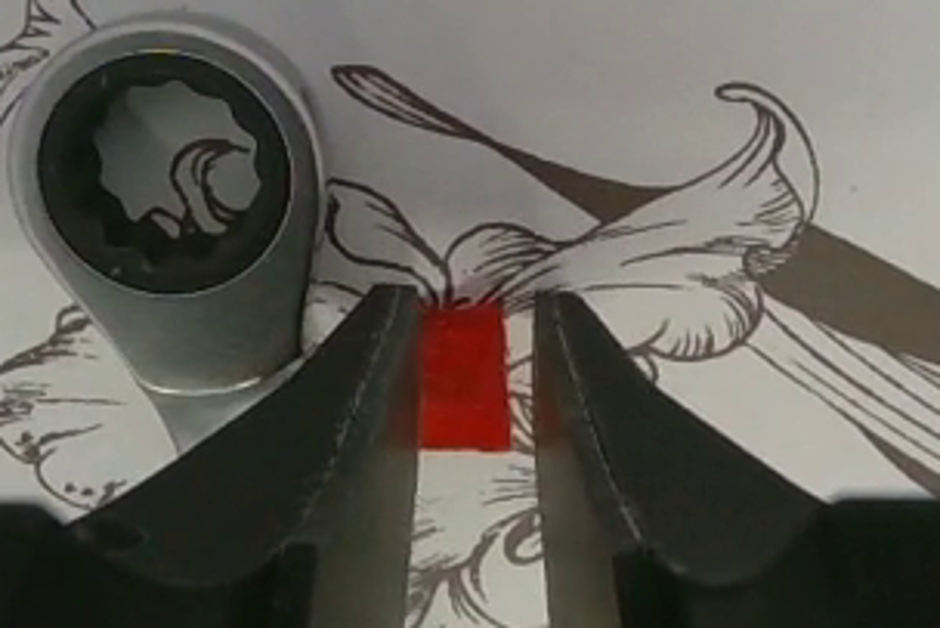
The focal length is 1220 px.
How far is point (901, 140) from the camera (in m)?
0.148
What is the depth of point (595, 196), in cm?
14.8
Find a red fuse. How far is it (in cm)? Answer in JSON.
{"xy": [462, 348], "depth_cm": 14.8}
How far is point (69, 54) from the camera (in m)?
0.132
